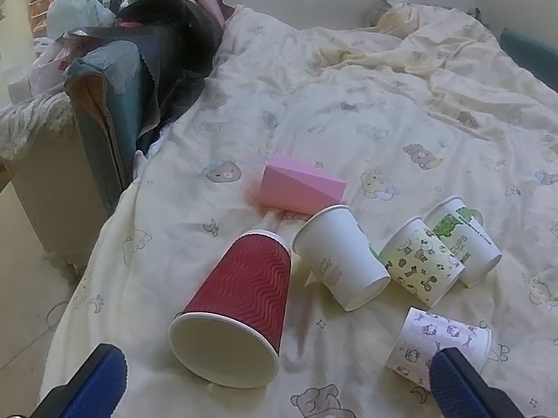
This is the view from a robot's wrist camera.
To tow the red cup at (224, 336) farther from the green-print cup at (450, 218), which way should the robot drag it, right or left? left
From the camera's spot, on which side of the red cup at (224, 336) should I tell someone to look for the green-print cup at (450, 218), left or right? right
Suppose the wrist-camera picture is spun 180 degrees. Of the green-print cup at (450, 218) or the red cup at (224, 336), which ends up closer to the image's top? the red cup
